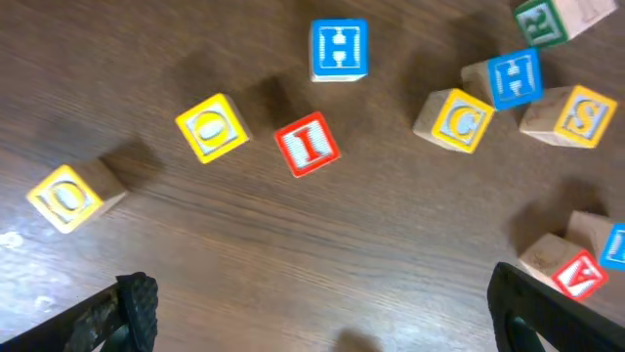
Input: Copying the photo's arrangement of the block at x=339, y=35 and the yellow cube at x=567, y=118 onto a shelf, which side would the yellow cube at x=567, y=118 occupy, left or right?
Output: right
Input: If the goal is to get the yellow cube at x=567, y=118 nearer the photo's vertical midline, should I tap its right or left side?
Output: right
